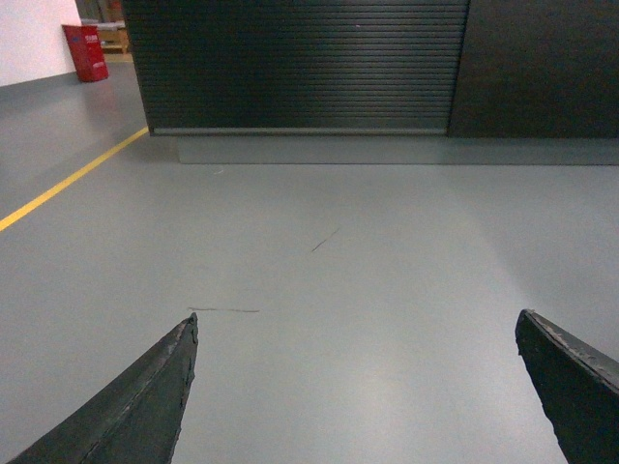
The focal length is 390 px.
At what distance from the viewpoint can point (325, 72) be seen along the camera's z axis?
1613 millimetres

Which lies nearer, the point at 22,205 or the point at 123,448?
the point at 123,448

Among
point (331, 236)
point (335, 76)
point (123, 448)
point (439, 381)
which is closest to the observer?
point (123, 448)

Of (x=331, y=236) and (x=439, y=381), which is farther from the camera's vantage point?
(x=331, y=236)

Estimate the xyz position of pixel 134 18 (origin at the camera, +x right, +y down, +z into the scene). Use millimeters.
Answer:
(-728, -879, 1534)

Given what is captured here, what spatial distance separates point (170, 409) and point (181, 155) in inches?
76.89

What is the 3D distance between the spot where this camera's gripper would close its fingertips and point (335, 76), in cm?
167.6

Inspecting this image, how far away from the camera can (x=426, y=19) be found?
1.505 meters

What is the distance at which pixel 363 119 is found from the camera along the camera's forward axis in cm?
170.7

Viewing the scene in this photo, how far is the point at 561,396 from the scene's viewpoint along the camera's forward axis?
83 mm

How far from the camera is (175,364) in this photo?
8.4 centimetres

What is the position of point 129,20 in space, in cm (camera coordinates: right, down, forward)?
(-73.0, -84.6, 149.0)

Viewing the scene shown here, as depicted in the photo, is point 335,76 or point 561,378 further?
point 335,76

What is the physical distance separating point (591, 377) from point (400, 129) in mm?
1753

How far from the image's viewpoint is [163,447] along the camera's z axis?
0.084 meters

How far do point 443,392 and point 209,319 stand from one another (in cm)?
56.2

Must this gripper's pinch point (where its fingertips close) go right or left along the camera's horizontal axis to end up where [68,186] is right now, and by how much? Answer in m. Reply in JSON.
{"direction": "left", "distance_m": 1.100}

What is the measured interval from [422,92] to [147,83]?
46.29 inches

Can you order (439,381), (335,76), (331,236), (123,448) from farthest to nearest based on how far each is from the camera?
(335,76) > (331,236) > (439,381) > (123,448)

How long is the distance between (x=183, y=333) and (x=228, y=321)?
898 mm

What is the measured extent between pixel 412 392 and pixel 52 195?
160.0cm

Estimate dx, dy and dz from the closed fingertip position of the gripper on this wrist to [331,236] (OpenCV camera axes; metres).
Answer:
(0.036, -0.033, 1.202)

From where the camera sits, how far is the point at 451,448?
26.91 inches

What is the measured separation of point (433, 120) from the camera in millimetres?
1699

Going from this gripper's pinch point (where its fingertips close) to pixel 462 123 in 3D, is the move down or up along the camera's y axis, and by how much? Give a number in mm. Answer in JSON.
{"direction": "up", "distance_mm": 529}

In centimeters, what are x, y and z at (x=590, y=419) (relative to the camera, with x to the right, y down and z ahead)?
(5.3, 3.5, 7.6)

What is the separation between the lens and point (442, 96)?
1.646 meters
